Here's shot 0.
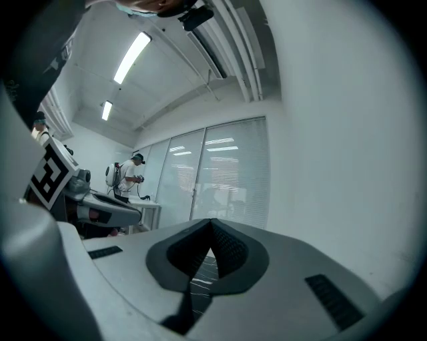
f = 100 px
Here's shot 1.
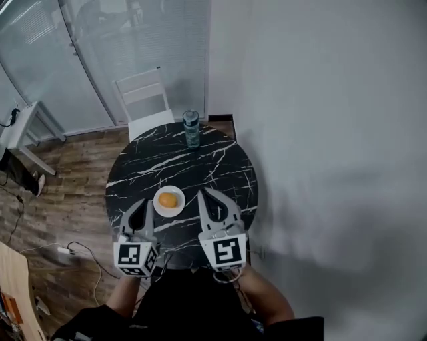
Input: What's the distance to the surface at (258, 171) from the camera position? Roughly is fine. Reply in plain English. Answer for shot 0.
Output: The distance between the lens and the surface at (258, 171) is 1.2 m.
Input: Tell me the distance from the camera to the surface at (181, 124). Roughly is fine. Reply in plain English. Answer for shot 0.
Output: The depth of the surface at (181, 124) is 2.3 m.
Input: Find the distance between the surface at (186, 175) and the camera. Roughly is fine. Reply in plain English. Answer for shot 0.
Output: In camera coordinates, the surface at (186, 175) has a depth of 1.8 m.
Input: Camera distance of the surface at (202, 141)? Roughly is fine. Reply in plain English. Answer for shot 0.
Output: The surface at (202, 141) is at a depth of 1.8 m.
